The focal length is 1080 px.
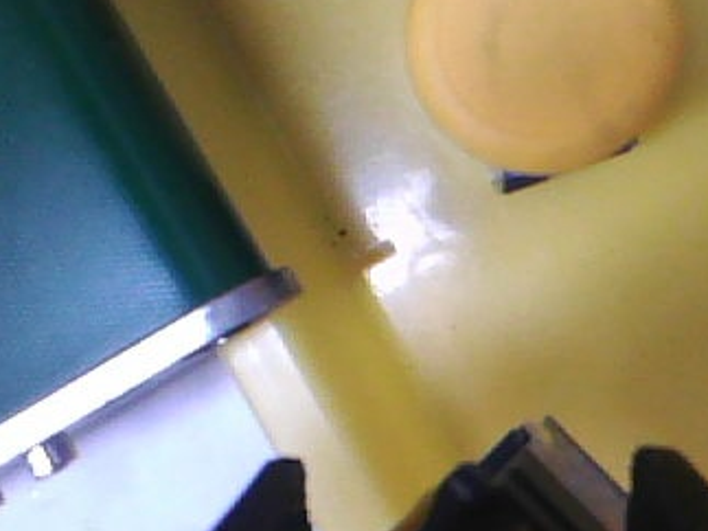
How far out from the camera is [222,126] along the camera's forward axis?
0.208m

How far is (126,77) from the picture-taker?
0.550ft

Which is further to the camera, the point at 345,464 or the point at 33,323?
the point at 345,464

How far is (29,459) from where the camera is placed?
174mm

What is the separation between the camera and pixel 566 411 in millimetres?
222

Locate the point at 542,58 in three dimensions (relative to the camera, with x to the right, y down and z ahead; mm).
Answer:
(26, -28, 146)

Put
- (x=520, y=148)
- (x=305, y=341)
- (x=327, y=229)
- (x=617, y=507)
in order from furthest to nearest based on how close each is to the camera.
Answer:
(x=327, y=229)
(x=305, y=341)
(x=520, y=148)
(x=617, y=507)

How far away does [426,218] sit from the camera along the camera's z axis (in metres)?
0.225

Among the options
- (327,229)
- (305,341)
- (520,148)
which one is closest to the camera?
(520,148)

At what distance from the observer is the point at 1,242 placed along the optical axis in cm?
16.6

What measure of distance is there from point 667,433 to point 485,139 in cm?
10.0

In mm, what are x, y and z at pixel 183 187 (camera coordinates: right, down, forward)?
(-25, -12, 166)

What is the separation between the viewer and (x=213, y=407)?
0.236 meters

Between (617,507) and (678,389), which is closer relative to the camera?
(617,507)

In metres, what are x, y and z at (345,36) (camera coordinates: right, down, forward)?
(-0.002, -0.048, 0.225)

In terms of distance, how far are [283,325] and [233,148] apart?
3.5cm

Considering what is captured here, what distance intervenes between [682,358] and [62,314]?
12.3cm

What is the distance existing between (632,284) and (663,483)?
12.2 cm

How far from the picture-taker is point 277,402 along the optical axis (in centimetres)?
20.5

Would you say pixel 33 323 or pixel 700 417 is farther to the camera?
pixel 700 417

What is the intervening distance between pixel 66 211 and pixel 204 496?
0.305 ft

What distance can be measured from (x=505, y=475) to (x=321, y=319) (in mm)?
96

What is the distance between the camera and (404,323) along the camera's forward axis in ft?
0.744
